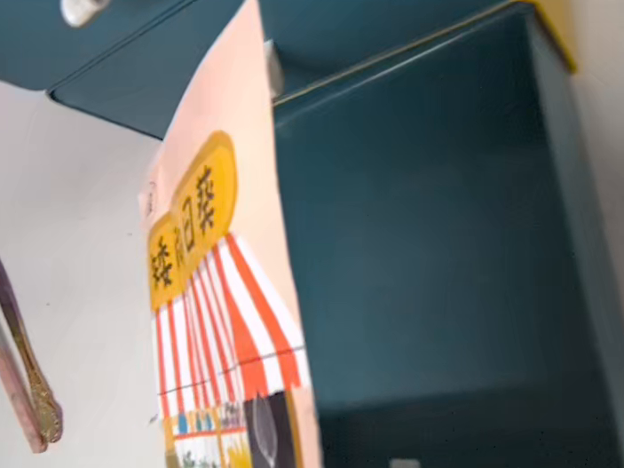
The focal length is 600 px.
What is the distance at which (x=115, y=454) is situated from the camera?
423mm

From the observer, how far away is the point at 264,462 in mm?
109

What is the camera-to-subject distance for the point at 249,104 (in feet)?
0.379

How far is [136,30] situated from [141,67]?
0.071 ft

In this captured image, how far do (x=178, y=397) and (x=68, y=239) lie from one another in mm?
407

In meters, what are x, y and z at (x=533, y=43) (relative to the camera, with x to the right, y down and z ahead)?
(0.081, -0.065, 0.224)

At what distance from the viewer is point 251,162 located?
11.3cm

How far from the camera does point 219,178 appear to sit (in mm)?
124

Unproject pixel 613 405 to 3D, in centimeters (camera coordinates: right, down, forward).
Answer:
(9.6, 5.1, 19.0)

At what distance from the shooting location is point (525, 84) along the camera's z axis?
22.0 centimetres

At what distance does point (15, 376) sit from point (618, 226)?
1.613 ft

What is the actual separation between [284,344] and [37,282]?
0.485 m

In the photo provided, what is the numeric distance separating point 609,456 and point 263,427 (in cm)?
13.3

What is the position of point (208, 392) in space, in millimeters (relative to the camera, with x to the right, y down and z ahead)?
(-22, 32, 127)

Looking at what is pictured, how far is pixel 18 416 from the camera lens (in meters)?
0.509

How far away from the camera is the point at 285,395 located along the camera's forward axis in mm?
103

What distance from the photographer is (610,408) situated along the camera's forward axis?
19.0 cm
